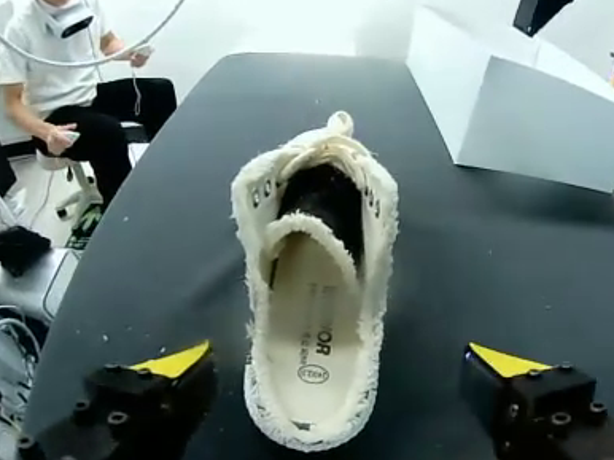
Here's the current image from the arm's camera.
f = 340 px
### right or left: where does the white shoebox have to go to get to the shoe?
left

### Thinking about the shoe, would the white shoebox need to go farther away from the camera or closer to the camera to end up in the same spot?
closer

### Given a 12 centimetres finger opening, is the shoe narrow enough?
Yes

### Toward the white shoebox, does the shoe need to move up or down in the image?
up

